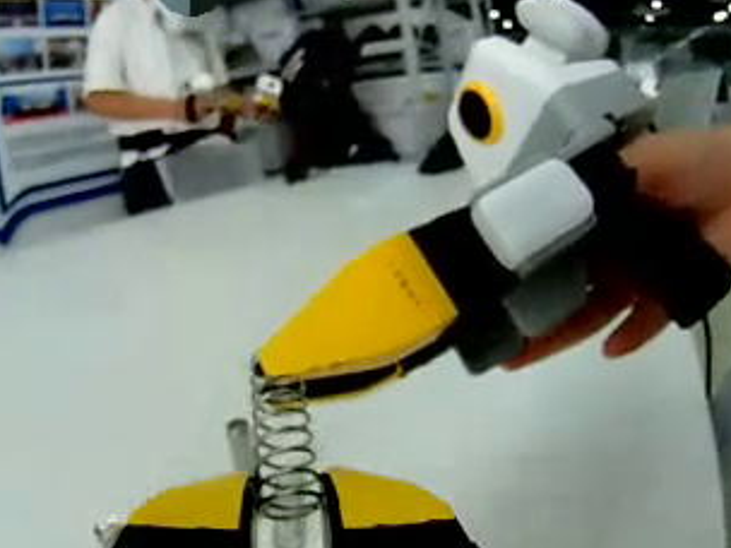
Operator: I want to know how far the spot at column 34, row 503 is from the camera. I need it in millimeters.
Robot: 238 millimeters
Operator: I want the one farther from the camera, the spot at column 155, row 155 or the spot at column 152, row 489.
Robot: The spot at column 155, row 155
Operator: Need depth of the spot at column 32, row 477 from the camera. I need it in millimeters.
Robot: 261 millimeters
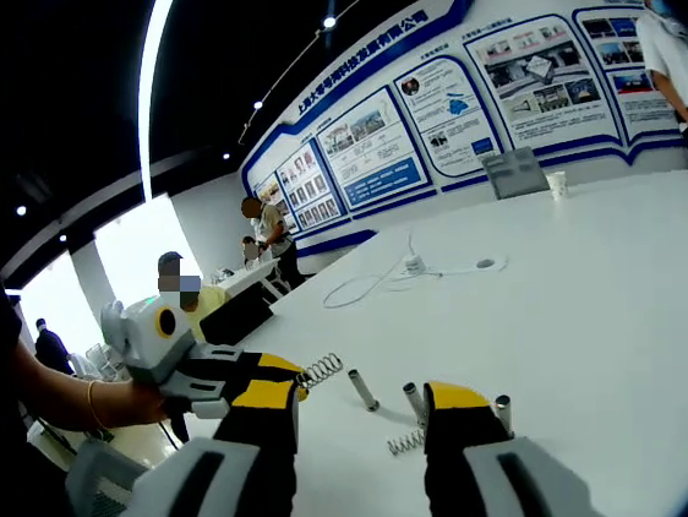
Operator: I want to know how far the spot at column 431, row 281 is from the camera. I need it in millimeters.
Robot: 517 millimeters
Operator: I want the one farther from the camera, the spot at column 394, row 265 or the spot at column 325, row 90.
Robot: The spot at column 325, row 90
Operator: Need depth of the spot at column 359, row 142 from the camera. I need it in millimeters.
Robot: 2588 millimeters
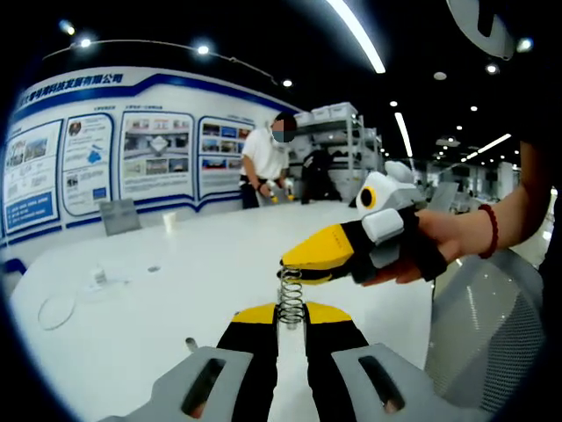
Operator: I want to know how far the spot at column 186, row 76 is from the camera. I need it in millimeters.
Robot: 1661 millimeters
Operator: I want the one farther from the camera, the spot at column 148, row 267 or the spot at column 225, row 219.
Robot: The spot at column 225, row 219
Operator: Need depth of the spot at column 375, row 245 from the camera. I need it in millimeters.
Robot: 128 millimeters
